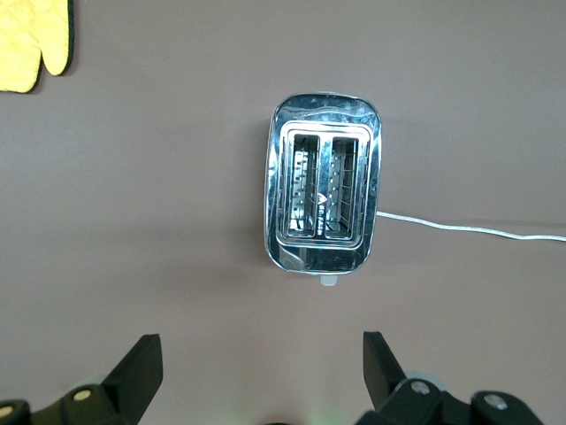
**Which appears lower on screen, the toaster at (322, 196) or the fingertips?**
the fingertips

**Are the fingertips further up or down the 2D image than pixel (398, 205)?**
down

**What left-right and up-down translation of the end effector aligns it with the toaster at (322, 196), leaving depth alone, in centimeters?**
6.5 centimetres to the right, then 4.8 centimetres up

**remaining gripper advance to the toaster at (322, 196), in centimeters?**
31.3 centimetres

